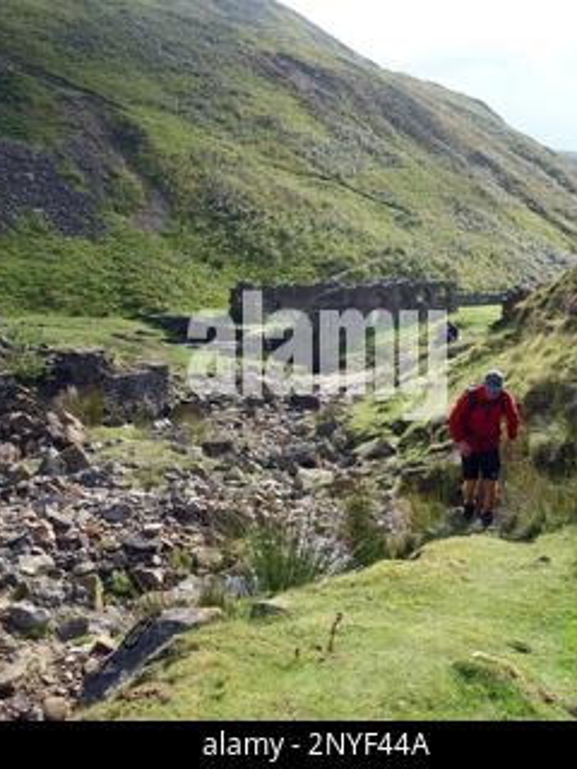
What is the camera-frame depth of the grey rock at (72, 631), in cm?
959.4
